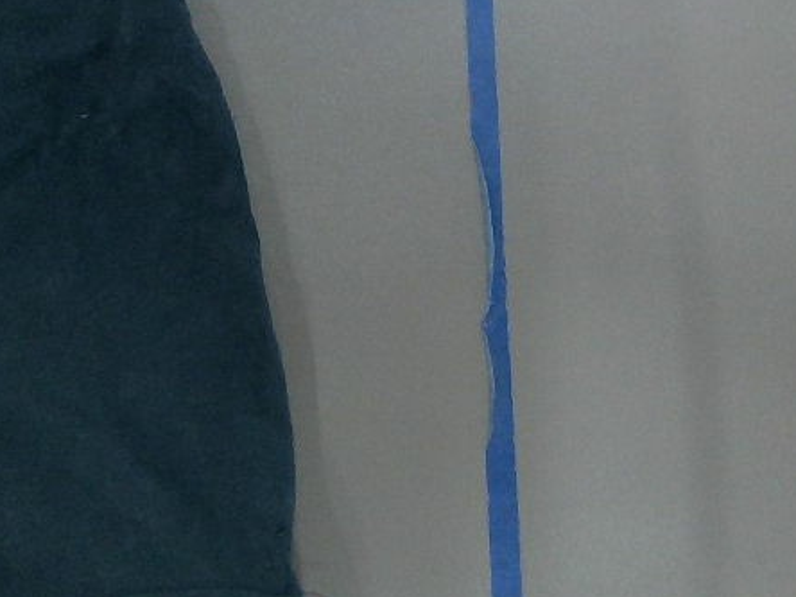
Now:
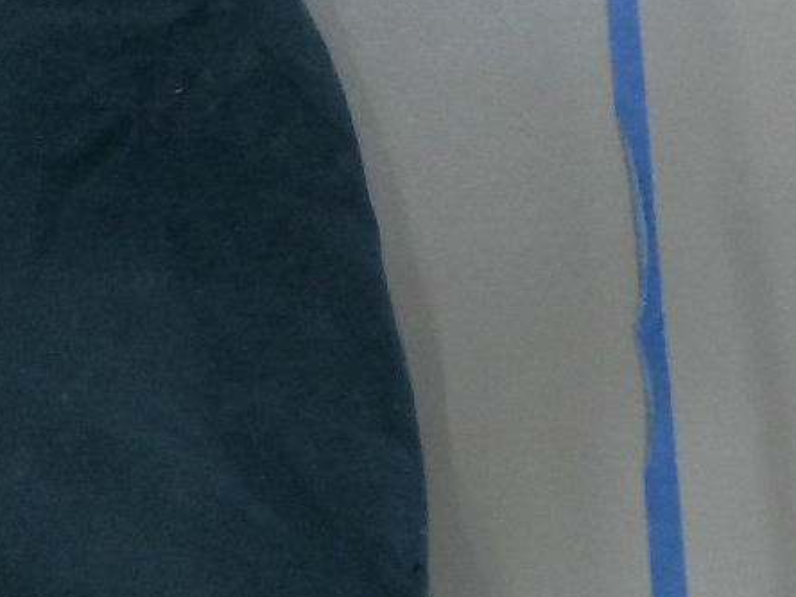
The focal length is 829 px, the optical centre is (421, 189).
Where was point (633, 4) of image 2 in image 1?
[489, 40]
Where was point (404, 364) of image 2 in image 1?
[277, 356]
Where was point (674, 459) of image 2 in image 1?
[514, 440]
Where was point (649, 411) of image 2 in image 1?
[493, 398]
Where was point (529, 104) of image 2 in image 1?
[395, 128]
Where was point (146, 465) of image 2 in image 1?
[51, 442]
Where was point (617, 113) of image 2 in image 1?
[472, 137]
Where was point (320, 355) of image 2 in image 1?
[204, 348]
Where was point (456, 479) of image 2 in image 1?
[323, 456]
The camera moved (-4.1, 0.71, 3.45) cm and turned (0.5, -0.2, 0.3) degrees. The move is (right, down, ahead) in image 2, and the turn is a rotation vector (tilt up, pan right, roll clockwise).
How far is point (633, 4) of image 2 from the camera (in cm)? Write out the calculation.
Match in image 1: (489, 40)
Lens distortion: small
Corrected for the turn = (489, 40) rotated by (-0.5, 0.2, -0.3) degrees = (491, 47)
Parallax in x = 491 - 633 = -142 px
Pixels from centre = 491 - 421 = 70 px
Depth = (focal length * move right - pixels from centre * move ahead) / parallax = (829 * (-4.1) - 70 * 3.45) / (-142) = (-3398.9 - 241.5) / (-142) = -3640.4 / (-142) = 25.6 cm
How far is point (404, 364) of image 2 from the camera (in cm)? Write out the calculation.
Match in image 1: (277, 356)
Lens distortion: small
Corrected for the turn = (277, 356) rotated by (-0.5, 0.2, -0.3) degrees = (281, 364)
Parallax in x = 281 - 404 = -123 px
Pixels from centre = 281 - 421 = -140 px
Depth = (focal length * move right - pixels from centre * move ahead) / parallax = (829 * (-4.1) - (-140) * 3.45) / (-123) = (-3398.9 - (-483)) / (-123) = -2915.9 / (-123) = 23.7 cm
